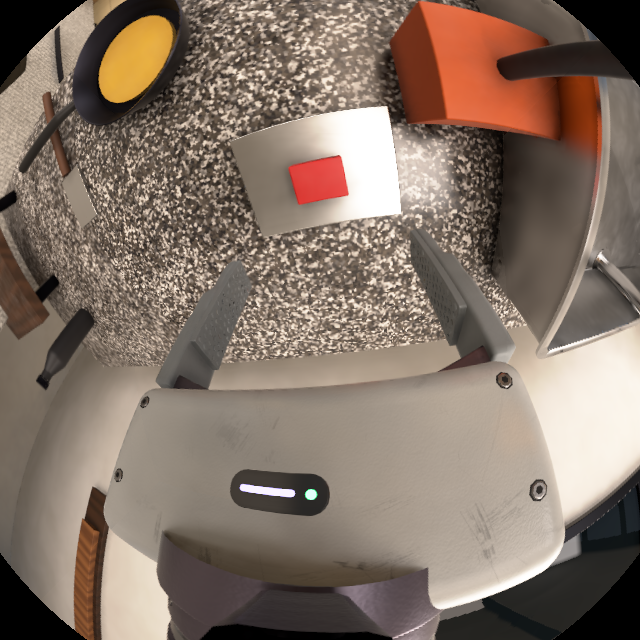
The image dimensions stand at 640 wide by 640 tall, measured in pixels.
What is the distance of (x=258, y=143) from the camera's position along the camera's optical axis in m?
0.185

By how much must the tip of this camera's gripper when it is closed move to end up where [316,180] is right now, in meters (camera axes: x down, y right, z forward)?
(-0.091, -0.006, 0.053)

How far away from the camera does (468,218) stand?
0.784 feet

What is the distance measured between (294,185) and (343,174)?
47 millimetres

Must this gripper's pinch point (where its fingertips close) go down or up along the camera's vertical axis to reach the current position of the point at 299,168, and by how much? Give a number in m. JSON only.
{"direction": "up", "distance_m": 0.100}

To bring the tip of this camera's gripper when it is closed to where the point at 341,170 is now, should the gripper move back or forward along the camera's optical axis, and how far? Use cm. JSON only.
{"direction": "forward", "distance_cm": 4.5}

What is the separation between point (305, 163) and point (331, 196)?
0.040 m

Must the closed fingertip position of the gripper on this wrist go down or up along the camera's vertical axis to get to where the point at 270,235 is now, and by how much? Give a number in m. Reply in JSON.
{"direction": "up", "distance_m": 0.059}

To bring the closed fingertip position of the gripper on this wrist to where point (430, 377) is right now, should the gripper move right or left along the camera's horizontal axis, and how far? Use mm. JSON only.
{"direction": "right", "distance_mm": 21}

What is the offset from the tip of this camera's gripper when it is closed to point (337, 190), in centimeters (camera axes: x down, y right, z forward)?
(-8.4, 1.3, 5.9)

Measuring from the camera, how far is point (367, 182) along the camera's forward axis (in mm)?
211

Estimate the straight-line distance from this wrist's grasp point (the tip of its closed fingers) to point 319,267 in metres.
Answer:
0.167

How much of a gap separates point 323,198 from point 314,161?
3.7 cm

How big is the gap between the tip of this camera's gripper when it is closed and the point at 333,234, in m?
0.147

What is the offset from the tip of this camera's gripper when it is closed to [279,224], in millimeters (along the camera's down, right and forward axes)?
(-69, -48, 107)

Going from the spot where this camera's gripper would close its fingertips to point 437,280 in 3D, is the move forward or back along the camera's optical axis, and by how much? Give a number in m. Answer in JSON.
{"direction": "back", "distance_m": 0.048}

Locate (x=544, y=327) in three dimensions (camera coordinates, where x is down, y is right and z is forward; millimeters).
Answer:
(8, 238, 173)

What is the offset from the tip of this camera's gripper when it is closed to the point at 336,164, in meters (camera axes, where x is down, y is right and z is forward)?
(-0.102, 0.012, 0.041)

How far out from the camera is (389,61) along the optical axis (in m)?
0.127

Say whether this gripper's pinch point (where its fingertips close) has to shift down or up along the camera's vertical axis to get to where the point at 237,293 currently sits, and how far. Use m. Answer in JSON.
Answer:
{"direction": "down", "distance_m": 0.022}
